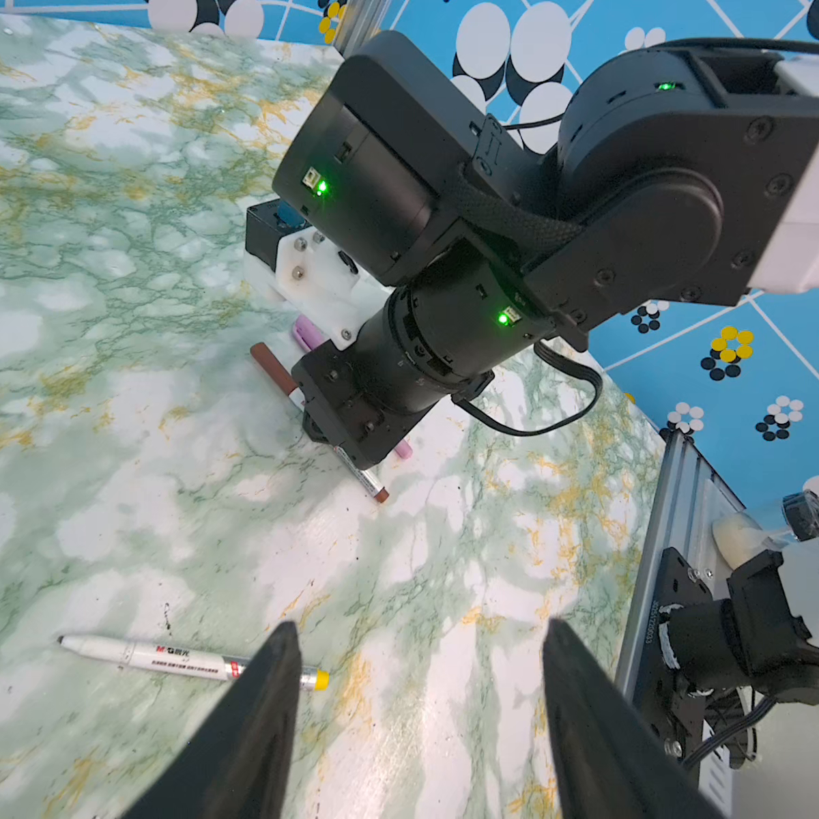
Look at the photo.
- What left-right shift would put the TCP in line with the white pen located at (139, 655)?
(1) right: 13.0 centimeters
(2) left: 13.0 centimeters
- 2
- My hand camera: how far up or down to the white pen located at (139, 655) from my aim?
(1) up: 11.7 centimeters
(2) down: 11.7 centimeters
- 2
